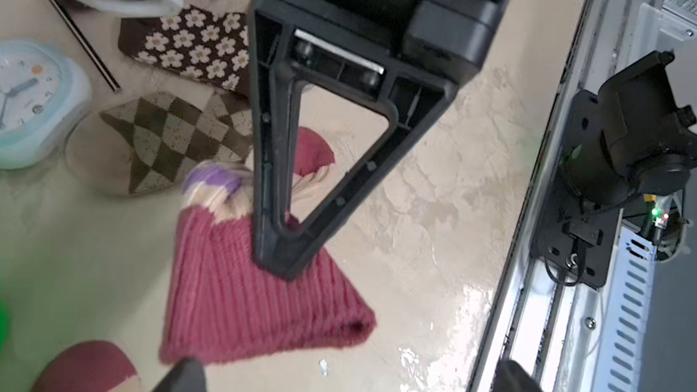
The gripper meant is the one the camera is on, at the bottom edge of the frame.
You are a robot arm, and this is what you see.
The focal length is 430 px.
Operator: How far does the arm still need to advance before the fingertips are even with the held cuff at (258,306), in cm? Leave out the unit.
Robot: 3.0
Operator: does the thin pencil at (69,22) fall within 18 centimetres of gripper tips
Answer yes or no.
Robot: no
Operator: State whether the argyle sock at (166,139) appears left or right of the gripper.
Robot: left
Operator: Where's the held cuff at (258,306) relative to the claw, left or right?
Robot: left
Operator: Tell me how much farther the gripper must advance to line up with the argyle sock at (166,139). [cm] Leave out the unit.
Robot: 26.4
